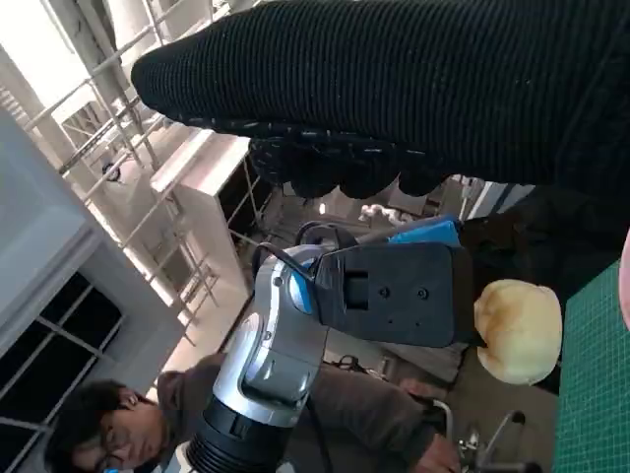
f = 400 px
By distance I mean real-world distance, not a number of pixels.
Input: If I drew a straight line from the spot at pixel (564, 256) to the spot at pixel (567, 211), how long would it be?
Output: approximately 0.161 m
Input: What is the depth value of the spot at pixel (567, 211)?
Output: approximately 1.164 m
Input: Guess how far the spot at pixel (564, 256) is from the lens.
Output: approximately 1.088 m
